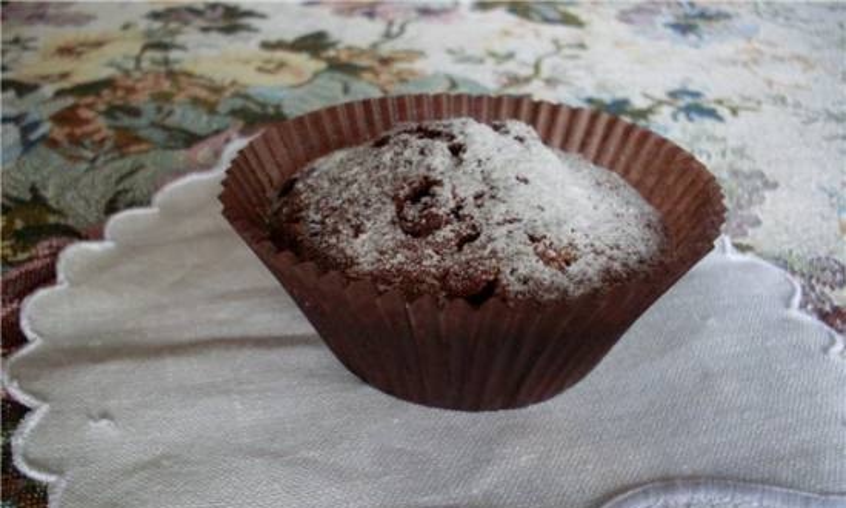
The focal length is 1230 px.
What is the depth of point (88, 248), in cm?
21.8
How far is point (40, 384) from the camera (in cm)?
18.7
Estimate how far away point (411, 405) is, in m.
0.188
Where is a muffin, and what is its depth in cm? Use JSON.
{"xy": [469, 237], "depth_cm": 18.2}
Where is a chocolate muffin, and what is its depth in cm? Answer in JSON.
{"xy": [466, 214], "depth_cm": 18.3}
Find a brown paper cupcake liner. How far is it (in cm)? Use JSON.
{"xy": [497, 325], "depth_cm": 16.8}
